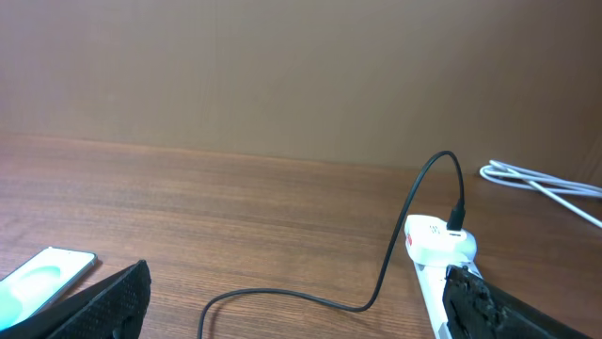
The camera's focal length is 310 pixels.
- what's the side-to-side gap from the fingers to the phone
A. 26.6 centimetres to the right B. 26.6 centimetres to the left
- B.
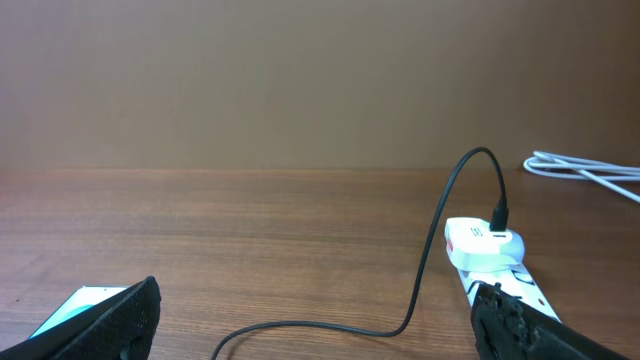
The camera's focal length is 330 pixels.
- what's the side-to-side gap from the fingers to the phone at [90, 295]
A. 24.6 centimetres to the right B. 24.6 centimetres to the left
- B.
